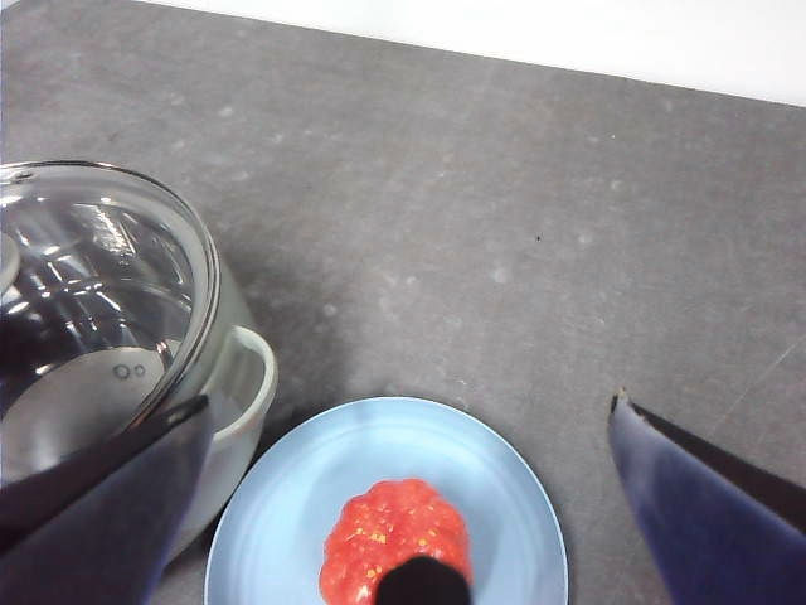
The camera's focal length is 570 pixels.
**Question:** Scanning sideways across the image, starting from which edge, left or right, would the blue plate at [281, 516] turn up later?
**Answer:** right

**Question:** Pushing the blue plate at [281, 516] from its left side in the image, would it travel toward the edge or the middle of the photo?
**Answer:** the middle

